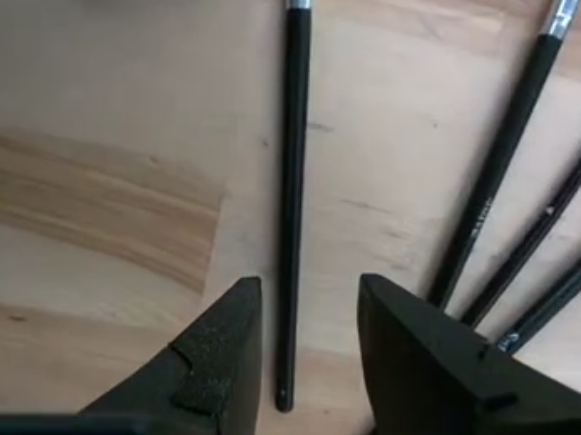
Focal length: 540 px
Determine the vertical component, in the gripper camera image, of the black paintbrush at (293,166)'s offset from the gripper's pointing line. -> up: 17 mm
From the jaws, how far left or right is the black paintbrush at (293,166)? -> left: 2 mm
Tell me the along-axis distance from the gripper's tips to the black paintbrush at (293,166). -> around 37 mm
